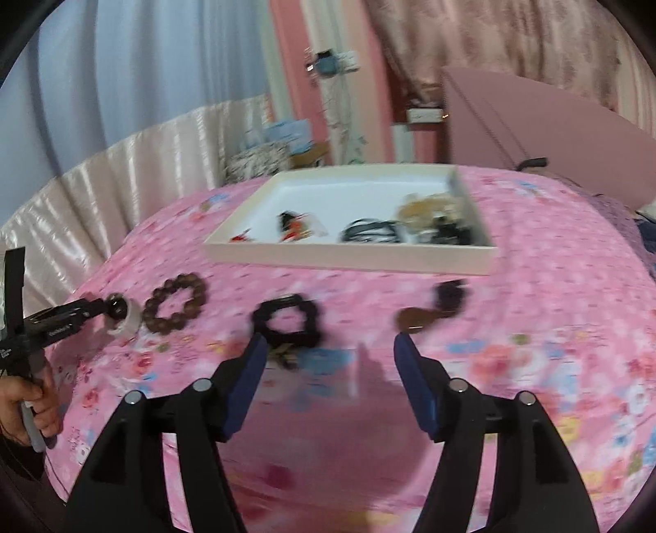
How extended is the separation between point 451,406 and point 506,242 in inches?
9.82

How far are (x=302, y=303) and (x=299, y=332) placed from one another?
0.110ft

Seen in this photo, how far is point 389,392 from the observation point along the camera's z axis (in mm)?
149

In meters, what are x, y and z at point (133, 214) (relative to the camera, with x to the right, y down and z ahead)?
(-0.515, -0.145, 0.506)

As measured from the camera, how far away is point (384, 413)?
0.138 m

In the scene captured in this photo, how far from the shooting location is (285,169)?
810mm

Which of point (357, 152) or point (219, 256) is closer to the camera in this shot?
point (219, 256)

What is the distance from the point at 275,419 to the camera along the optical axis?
0.471 feet

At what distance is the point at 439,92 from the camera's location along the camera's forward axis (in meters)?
0.806

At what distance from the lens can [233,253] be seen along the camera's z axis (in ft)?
0.943

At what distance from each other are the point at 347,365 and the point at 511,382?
0.397ft

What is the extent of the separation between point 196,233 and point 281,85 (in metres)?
0.938

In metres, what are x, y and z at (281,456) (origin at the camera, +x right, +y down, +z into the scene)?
(-0.029, 0.115, 0.122)

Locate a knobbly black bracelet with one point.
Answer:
[288, 324]

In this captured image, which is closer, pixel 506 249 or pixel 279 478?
pixel 279 478

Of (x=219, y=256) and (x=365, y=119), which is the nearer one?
(x=219, y=256)

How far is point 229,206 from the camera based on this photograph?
45.6 cm

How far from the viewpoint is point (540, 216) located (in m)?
0.258
